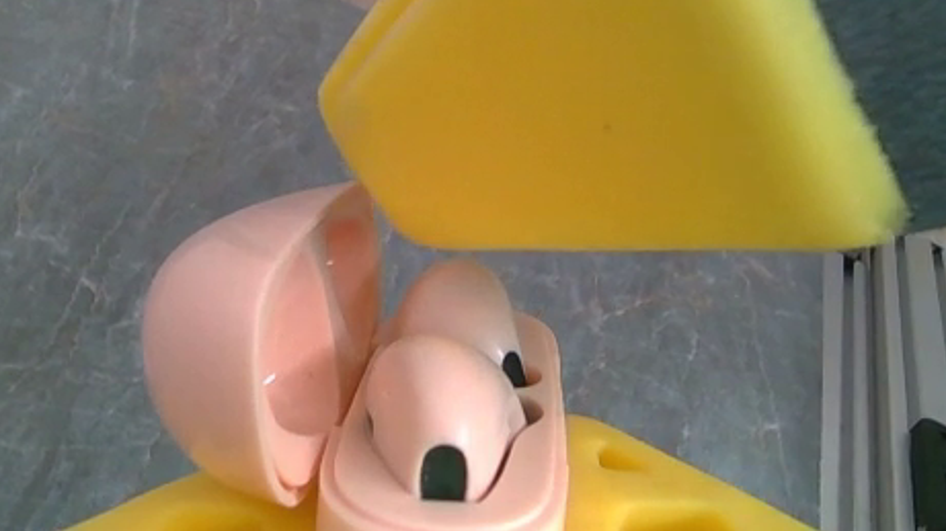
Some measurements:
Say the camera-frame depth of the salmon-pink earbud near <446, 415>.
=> 61 millimeters
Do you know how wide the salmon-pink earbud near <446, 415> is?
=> 12 millimeters
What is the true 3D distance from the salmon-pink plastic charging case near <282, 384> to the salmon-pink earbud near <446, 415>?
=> 15 millimeters
